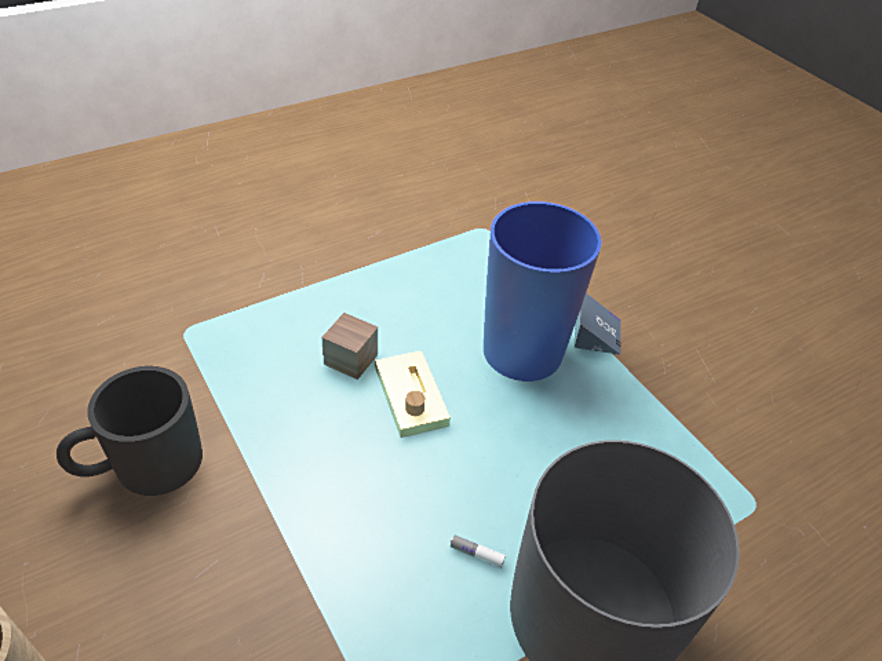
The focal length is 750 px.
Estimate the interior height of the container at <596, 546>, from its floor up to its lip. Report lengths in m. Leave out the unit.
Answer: 0.130
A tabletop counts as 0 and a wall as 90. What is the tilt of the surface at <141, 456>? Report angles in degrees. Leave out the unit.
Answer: 89
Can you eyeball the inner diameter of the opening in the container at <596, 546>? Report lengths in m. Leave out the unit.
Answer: 0.129
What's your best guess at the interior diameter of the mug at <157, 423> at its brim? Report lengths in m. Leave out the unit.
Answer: 0.066
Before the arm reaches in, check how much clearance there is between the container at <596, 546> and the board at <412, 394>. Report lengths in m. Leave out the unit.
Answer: 0.140
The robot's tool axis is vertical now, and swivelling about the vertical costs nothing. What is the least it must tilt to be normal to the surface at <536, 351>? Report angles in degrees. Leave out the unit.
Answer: 86
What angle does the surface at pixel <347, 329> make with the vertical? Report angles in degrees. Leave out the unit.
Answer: 90
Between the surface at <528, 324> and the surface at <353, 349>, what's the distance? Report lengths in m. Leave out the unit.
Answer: 0.163
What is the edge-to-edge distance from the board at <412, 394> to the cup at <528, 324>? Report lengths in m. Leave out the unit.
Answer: 0.061
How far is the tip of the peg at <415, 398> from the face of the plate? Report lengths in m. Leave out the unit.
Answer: 0.015
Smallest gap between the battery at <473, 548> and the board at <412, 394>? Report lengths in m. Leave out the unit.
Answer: 0.109
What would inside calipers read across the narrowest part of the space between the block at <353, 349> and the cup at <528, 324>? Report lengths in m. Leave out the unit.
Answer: 0.102
